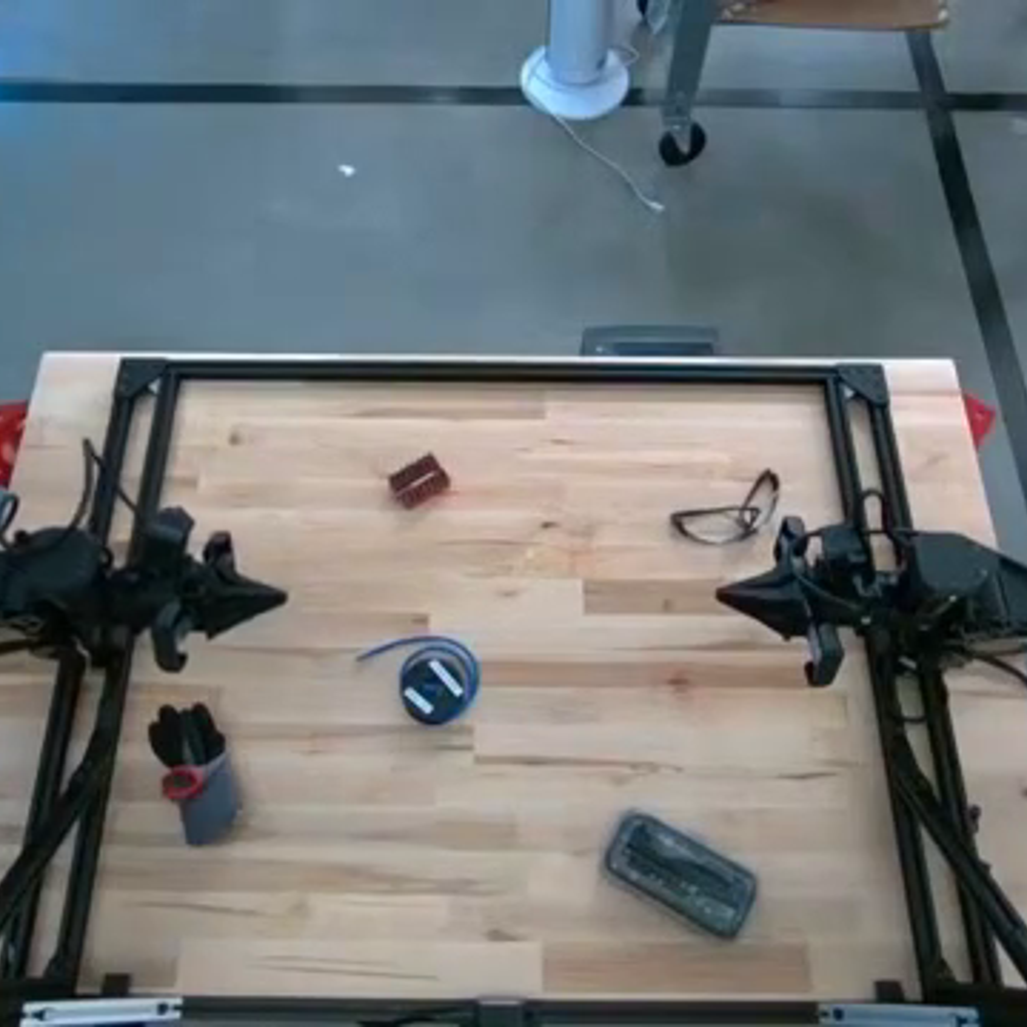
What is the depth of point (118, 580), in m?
0.855
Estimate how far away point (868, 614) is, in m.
0.859
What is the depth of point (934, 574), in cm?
78.6
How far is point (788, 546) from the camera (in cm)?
93.0
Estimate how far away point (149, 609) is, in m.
0.851
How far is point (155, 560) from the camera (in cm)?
83.2
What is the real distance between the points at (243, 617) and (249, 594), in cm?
2.5
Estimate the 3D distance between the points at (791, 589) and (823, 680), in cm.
8.9
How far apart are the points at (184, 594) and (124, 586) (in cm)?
6.0
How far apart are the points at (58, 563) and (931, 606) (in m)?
0.772
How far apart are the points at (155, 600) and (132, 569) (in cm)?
4.4
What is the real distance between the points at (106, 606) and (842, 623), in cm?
69.7
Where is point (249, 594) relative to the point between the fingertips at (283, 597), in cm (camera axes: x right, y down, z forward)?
-2.9, -0.4, -1.4
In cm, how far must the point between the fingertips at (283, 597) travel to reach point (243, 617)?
4.2
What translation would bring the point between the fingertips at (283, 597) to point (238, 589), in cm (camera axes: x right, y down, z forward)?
-4.1, -0.9, -0.9
